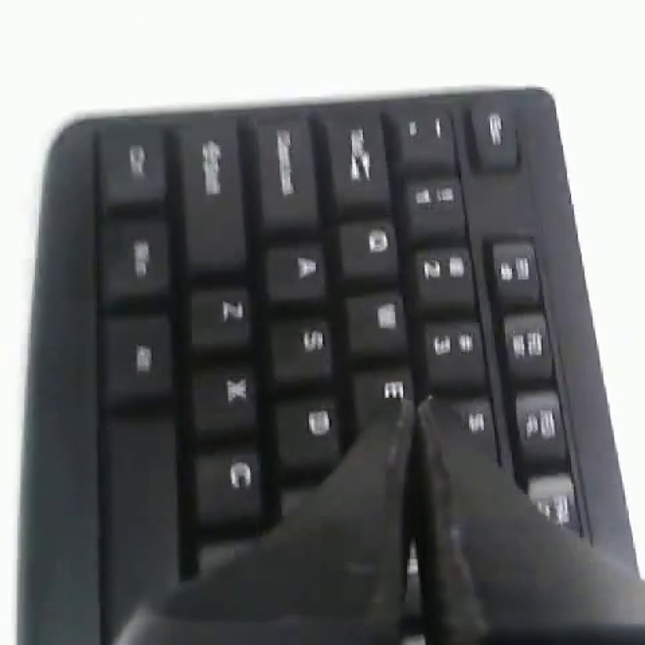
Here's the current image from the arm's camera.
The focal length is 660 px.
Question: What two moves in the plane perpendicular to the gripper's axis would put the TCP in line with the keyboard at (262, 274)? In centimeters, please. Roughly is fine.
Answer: left 4 cm / up 2 cm

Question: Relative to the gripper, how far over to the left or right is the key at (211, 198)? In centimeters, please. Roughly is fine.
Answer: left 5 cm

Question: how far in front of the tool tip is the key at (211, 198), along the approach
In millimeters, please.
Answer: 68 mm

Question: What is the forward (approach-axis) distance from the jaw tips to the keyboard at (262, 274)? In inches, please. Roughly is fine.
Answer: 2 in

